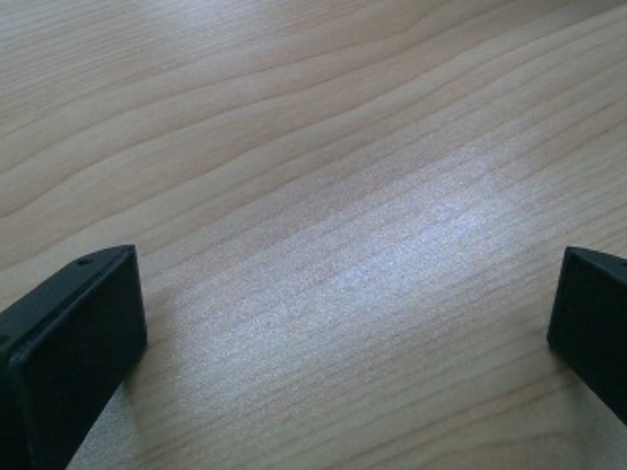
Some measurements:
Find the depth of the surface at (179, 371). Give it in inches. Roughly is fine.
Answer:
4 in or so.
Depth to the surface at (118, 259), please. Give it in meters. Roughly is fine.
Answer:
Approximately 0.08 m.
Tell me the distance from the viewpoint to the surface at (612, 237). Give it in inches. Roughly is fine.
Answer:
4 in, roughly.
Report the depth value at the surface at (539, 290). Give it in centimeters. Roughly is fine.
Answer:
10 cm from the camera.
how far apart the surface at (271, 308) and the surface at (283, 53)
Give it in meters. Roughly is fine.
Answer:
They're about 0.09 m apart.
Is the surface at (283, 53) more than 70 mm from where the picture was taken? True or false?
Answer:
true
